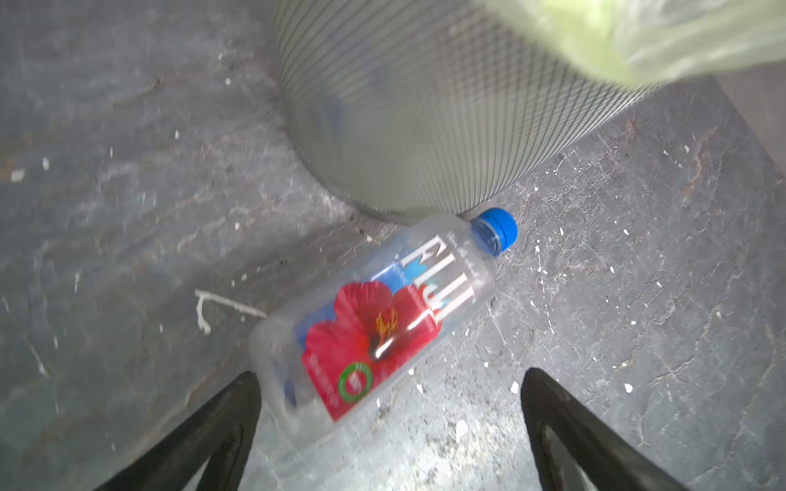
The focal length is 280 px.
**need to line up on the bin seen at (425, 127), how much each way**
right: 0.6in / up: 2.9in

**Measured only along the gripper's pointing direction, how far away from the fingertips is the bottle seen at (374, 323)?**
approximately 1.4in

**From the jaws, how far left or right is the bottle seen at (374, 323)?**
left: 0.3in

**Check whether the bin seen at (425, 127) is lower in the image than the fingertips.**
no

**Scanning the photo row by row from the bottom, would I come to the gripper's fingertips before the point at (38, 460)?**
no

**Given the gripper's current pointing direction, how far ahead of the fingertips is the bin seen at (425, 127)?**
approximately 2.8in

